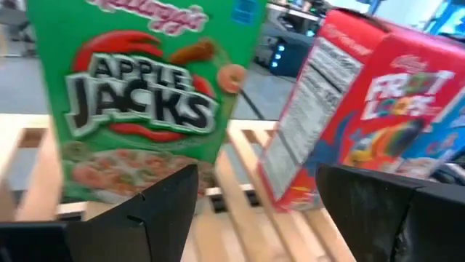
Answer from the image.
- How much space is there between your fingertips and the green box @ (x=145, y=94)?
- 0.060 meters
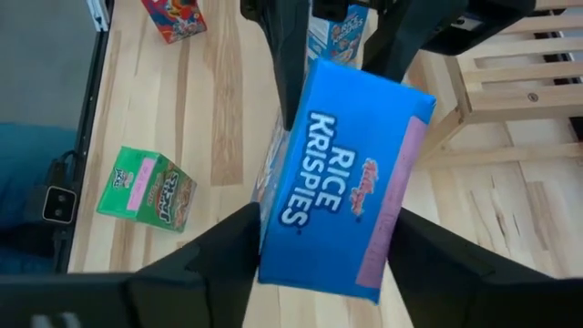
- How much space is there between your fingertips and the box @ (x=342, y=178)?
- 0.027 meters
